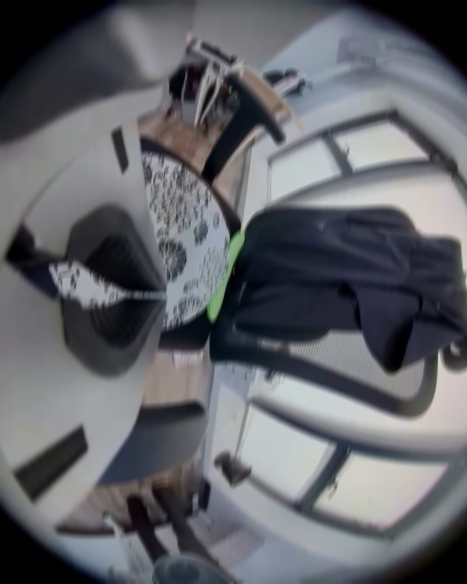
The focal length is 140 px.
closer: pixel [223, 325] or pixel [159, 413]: pixel [159, 413]
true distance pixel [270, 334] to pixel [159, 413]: 21.5 centimeters
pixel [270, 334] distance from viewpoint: 25.2 centimeters
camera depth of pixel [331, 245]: 24.6 centimeters
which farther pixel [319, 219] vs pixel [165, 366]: pixel [165, 366]
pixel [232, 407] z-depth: 87.5 centimeters
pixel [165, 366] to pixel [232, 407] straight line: 60.8 centimeters
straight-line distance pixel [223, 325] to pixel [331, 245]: 29.7 centimeters
